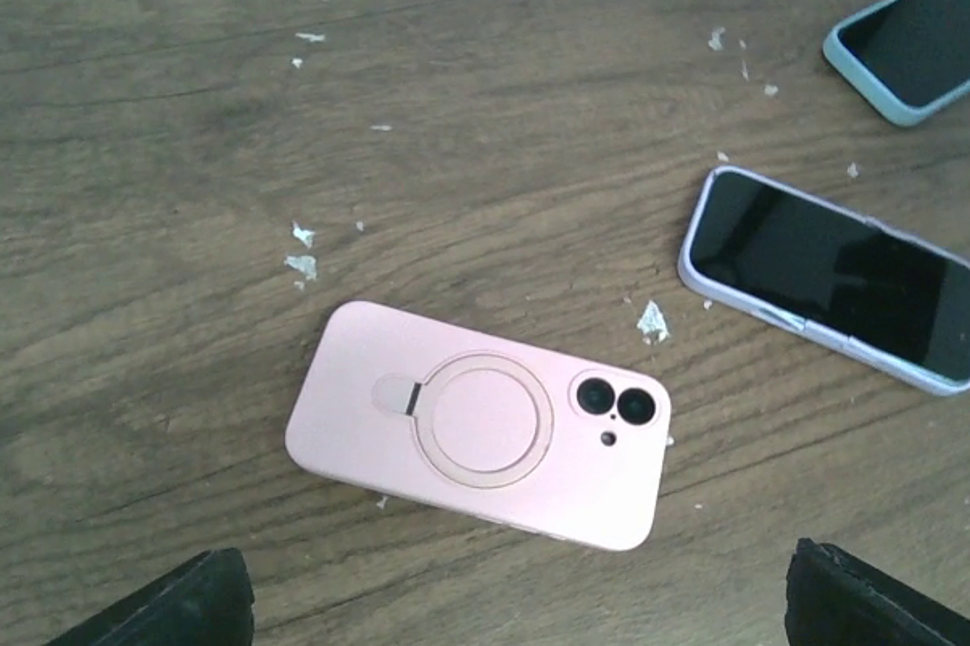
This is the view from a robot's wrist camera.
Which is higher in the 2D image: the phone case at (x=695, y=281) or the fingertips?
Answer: The phone case at (x=695, y=281).
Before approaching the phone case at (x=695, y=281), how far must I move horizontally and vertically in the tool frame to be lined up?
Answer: Right by 8.6 centimetres, down by 2.3 centimetres.
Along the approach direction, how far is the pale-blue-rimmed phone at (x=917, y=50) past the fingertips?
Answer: 34.7 centimetres.
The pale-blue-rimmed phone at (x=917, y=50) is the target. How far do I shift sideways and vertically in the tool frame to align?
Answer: Right by 24.2 centimetres, up by 8.0 centimetres.
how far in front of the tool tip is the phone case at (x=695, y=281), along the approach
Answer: 21.6 centimetres.
